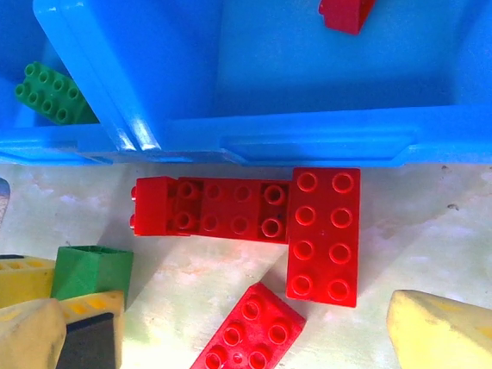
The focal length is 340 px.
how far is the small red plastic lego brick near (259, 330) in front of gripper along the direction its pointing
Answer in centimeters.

Approx. 4.6cm.

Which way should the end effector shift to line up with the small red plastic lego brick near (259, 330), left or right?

Right.

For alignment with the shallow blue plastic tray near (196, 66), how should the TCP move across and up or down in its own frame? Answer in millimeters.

14mm left / 52mm up.

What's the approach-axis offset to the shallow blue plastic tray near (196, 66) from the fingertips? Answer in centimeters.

Approx. 12.1cm.

